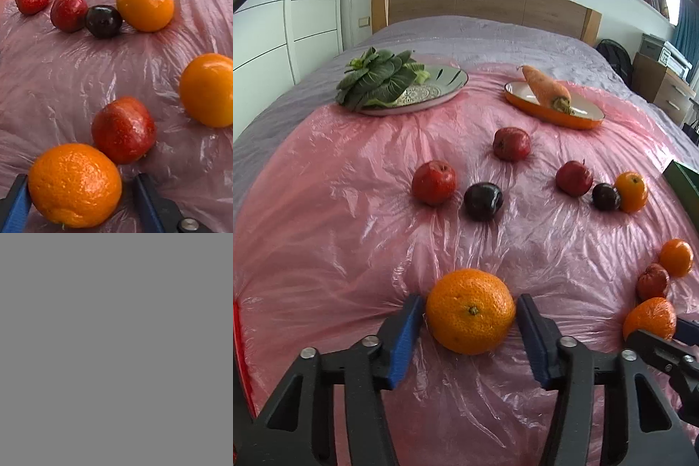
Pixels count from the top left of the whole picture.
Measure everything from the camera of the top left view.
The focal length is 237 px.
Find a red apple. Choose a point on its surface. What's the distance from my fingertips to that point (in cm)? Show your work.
Where the fingertips would meet: pixel (84, 182), depth ≈ 12.9 cm
Red apple: pixel (123, 129), depth ≈ 10.7 cm
Ahead = object depth - fingertip depth = 10.7 - 12.9 = -2.2 cm
Right of the fingertips ≈ 1.8 cm
Down from the fingertips ≈ -3.1 cm
Straight-line distance = √(ahead² + right² + down²) = √((-2.2)² + 1.8² + (-3.1)²) = 4.2 cm
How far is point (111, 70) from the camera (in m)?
0.144
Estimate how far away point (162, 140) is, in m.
0.112
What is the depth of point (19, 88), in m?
0.169
